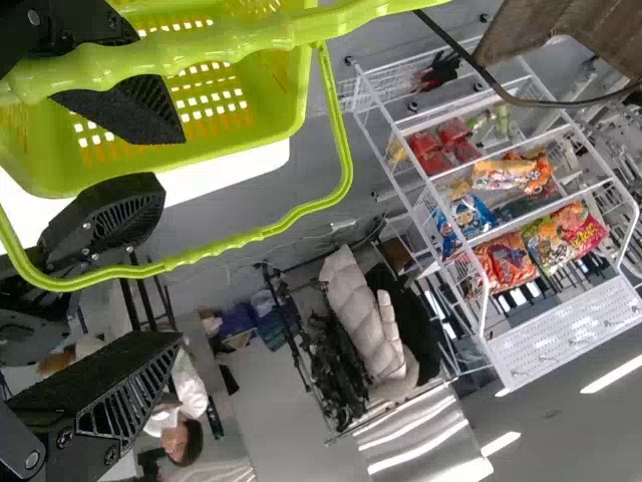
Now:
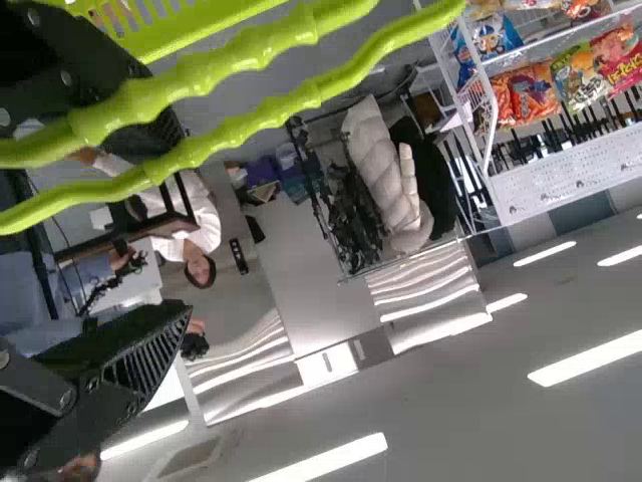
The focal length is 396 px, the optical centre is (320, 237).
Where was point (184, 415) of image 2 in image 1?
out of view
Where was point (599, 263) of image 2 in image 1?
[582, 391]
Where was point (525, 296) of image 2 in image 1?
[518, 435]
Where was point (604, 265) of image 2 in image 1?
[588, 392]
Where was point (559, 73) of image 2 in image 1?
[530, 241]
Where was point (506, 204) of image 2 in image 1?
[506, 367]
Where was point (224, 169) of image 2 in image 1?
[199, 319]
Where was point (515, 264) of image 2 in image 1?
[496, 395]
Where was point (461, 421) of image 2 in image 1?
out of view
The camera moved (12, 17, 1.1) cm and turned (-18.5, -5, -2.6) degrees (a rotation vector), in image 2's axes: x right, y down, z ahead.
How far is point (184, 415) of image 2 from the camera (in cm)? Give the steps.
In image 1: out of view, so can't triangulate
Depth ≈ 506.4 cm
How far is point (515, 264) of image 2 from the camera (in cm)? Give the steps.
In image 1: (496, 395)
Lens distortion: small
Without the rotation = (496, 395) rotated by (18.5, 5, 2.6) degrees = (520, 271)
Disparity in y = 271 - 264 = 7 px, too small to triangulate
Depth ≈ 749.9 cm
